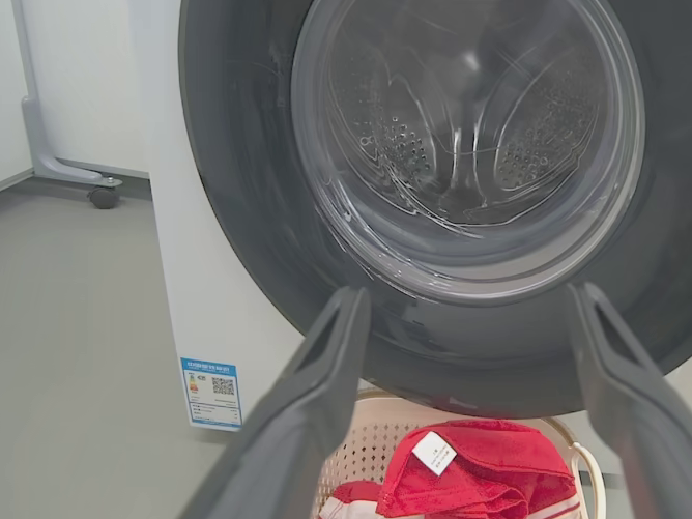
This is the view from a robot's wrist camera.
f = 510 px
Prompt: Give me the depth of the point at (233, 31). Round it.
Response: 47 centimetres

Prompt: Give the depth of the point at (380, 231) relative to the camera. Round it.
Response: 54 centimetres

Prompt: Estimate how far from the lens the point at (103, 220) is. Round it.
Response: 115 centimetres

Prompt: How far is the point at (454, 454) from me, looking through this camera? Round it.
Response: 43 centimetres

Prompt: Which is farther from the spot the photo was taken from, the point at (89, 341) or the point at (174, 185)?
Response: the point at (89, 341)

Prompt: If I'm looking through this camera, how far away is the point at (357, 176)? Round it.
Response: 54 centimetres

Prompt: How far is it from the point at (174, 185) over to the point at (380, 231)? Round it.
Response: 22 centimetres

